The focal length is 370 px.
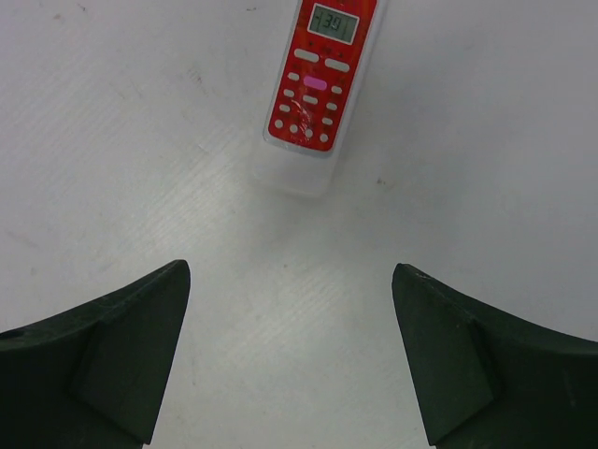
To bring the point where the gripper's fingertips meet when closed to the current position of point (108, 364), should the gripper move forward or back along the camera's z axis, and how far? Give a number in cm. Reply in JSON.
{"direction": "back", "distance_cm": 6.5}

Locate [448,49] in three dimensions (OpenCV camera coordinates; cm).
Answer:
(9.6, -11.0, 23.0)

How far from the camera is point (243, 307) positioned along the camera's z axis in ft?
0.872

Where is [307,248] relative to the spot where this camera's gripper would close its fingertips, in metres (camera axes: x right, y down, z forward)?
(0.010, -0.001, 0.108)

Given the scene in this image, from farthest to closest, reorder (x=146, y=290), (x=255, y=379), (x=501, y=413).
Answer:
1. (x=255, y=379)
2. (x=146, y=290)
3. (x=501, y=413)

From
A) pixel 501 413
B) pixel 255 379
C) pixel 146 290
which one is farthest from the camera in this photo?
pixel 255 379

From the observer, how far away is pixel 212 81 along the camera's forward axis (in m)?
0.233

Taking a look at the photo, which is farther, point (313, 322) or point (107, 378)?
point (313, 322)

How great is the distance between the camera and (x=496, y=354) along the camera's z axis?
2.90 inches

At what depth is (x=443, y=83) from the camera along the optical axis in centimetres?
23.5

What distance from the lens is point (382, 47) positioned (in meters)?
0.230

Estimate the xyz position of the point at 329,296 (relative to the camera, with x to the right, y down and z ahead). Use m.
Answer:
(0.023, 0.052, 0.265)

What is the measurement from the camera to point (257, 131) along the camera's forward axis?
9.43 inches

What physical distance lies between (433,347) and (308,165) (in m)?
0.160

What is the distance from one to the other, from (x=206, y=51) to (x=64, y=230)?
0.155 metres

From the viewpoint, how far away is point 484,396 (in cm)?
7.8

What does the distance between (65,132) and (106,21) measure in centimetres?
7.5

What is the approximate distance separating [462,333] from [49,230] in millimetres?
268

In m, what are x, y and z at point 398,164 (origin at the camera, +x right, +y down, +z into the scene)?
(0.068, -0.039, 0.245)

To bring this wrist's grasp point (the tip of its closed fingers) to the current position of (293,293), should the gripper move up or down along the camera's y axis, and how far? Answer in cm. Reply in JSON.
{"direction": "down", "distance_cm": 3.1}

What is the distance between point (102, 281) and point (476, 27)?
11.87 inches

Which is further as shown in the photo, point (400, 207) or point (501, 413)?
point (400, 207)

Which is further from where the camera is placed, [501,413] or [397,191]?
[397,191]

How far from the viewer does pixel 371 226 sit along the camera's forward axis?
25.4cm

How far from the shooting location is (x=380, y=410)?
0.286 meters

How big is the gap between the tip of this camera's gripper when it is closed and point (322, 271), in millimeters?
115

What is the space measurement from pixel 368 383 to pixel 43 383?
258 millimetres
